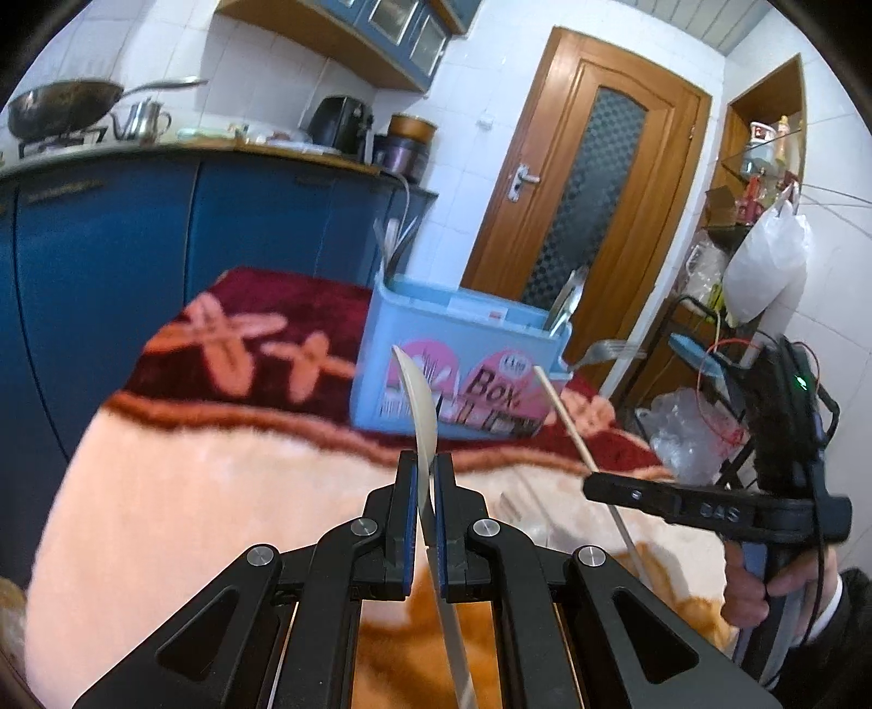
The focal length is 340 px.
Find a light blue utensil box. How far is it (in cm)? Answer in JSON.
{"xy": [477, 348], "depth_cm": 24.1}
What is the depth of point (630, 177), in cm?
112.1
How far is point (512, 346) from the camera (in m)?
0.247
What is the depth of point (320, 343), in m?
0.340
